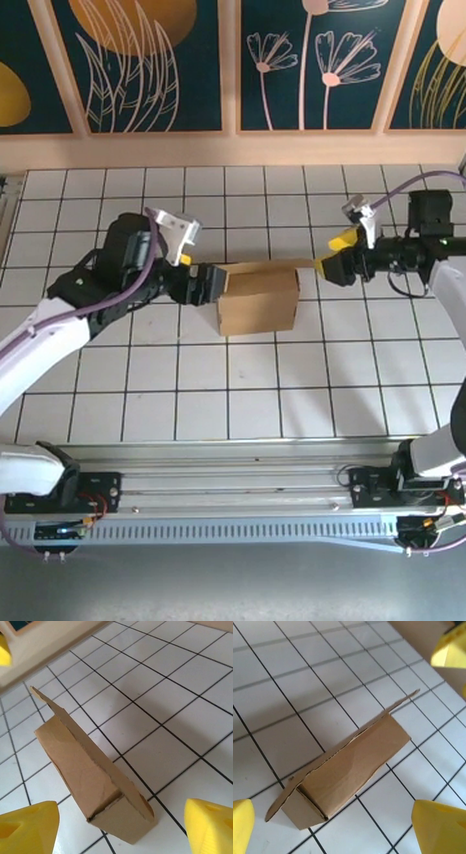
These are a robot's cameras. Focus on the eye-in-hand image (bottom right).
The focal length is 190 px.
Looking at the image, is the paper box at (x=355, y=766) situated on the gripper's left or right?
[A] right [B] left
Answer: [A] right
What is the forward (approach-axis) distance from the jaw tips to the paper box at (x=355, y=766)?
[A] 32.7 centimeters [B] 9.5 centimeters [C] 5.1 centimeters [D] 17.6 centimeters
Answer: [B] 9.5 centimeters
